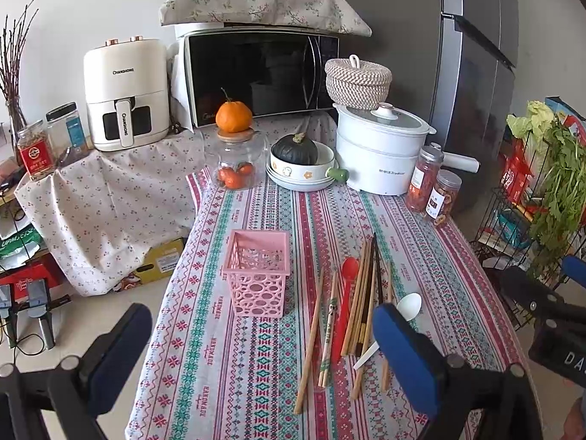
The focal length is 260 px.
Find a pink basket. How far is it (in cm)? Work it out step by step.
Pixel: (257, 258)
Opposite edges: (255, 315), (257, 230)
Span in pixels = sqrt((257 - 255)^2 + (315 - 230)^2) = 85 px
Actual span ≈ 11.5 cm
Distance from the camera = focal length * actual span / span in pixels = 260 * 11.5 / 85 = 35.2 cm
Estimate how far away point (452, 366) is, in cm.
5.9
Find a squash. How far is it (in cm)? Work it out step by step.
Pixel: (293, 148)
Opposite edges: (271, 148), (317, 148)
Span in pixels = 317 - 271 = 46 px
Actual span ≈ 10.3 cm
Distance from the camera = focal length * actual span / span in pixels = 260 * 10.3 / 46 = 58.2 cm
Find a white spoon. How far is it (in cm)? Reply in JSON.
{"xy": [409, 305], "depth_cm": 33.8}
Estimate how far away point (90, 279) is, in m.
0.657
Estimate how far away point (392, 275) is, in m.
0.401
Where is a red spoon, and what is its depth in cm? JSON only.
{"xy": [349, 268], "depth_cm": 41.0}
